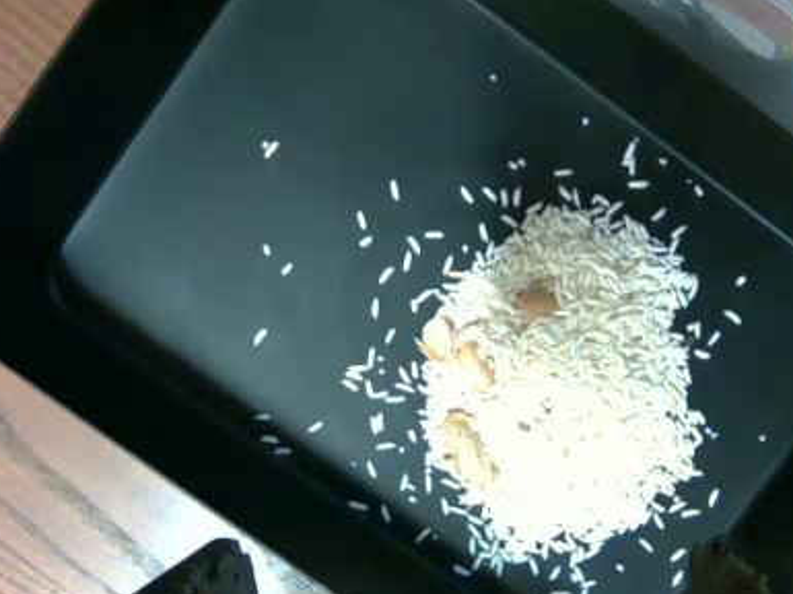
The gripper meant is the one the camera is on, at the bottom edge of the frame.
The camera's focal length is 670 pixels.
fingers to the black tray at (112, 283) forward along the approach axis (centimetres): 14
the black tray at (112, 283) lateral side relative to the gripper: left
